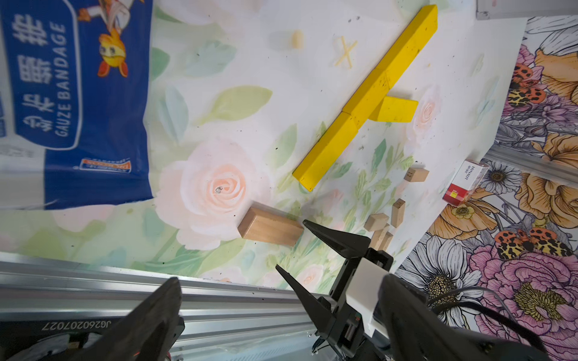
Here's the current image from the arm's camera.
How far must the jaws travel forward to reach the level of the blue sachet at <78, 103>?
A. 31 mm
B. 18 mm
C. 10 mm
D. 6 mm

A.

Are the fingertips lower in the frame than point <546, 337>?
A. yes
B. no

B.

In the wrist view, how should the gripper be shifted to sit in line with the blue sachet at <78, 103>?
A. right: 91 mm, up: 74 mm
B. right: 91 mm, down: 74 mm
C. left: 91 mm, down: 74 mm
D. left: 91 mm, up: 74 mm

D.

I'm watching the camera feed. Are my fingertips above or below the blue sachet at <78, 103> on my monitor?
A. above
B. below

B.

